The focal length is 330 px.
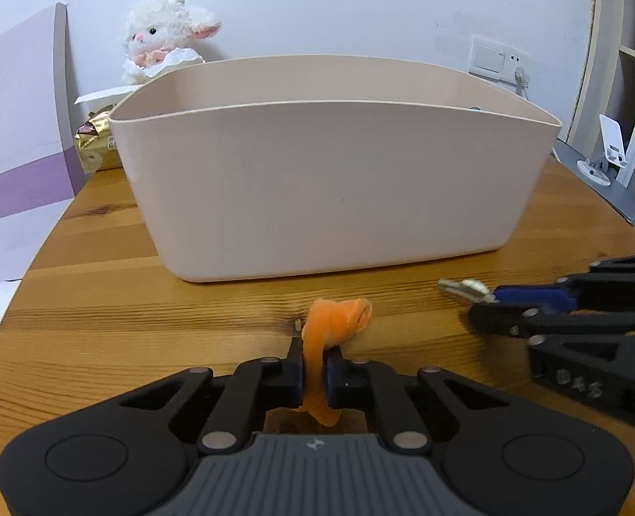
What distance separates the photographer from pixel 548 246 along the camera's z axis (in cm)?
25.9

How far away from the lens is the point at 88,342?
0.561 feet

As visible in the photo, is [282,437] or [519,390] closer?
[282,437]

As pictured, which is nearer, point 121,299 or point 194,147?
point 194,147

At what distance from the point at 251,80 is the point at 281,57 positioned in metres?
0.04

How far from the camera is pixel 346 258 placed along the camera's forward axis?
20.3cm

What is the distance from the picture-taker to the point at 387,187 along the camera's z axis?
0.17 m

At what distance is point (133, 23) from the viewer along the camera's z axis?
0.33 meters

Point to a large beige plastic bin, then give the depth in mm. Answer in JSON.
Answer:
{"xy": [328, 188], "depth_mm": 162}

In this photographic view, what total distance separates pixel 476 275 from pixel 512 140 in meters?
0.11

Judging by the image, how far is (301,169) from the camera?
0.15 metres

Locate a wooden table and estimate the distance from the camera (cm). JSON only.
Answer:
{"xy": [97, 297], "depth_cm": 20.1}

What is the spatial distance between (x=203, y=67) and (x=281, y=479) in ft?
1.09

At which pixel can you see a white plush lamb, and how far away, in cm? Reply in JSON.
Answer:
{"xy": [164, 44], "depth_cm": 36.6}

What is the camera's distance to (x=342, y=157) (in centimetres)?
15.0

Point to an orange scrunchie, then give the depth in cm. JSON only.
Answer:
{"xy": [335, 328], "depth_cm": 13.0}

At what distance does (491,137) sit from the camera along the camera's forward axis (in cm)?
15.1

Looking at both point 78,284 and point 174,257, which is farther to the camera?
point 78,284

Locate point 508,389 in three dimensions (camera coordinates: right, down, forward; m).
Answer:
(0.112, 0.076, 0.156)

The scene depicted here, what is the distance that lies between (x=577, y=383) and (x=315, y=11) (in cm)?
61.9

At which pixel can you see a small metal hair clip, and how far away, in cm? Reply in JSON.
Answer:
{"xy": [464, 287], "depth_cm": 18.9}

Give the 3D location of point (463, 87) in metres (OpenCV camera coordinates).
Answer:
(0.153, -0.181, 0.286)
